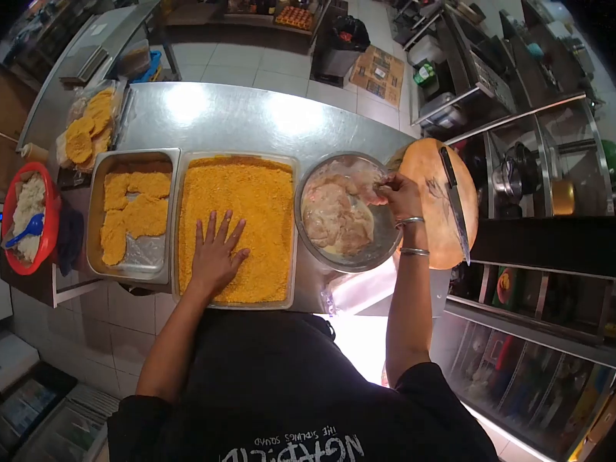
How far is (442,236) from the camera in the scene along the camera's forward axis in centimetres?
63.9

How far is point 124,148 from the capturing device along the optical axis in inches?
19.20

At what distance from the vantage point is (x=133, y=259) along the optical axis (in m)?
0.491

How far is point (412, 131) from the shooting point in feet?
6.387

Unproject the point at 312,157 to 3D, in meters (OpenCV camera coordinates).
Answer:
(0.012, -0.198, 0.614)

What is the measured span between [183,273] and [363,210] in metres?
0.504

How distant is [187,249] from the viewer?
0.507m

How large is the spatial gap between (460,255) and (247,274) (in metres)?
0.666

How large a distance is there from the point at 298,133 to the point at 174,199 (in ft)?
1.203

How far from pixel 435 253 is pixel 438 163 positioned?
28.4cm

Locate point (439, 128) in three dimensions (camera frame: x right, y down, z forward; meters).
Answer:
(1.391, -1.112, 2.058)

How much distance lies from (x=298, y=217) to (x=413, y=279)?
10.51 inches

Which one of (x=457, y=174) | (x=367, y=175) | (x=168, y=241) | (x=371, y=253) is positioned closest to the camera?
(x=168, y=241)

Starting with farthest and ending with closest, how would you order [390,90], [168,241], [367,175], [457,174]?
[390,90] → [457,174] → [367,175] → [168,241]

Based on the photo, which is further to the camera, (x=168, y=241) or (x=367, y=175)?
(x=367, y=175)

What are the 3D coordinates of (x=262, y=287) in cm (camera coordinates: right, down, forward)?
(-11.1, 13.6, 55.2)

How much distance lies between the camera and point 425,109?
1.904 metres

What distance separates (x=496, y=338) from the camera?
89.5 centimetres

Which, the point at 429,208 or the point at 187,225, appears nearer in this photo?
the point at 187,225

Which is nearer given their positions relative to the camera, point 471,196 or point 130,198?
point 130,198

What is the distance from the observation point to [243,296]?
0.538m

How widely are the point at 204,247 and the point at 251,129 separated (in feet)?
1.091

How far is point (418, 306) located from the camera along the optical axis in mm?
399
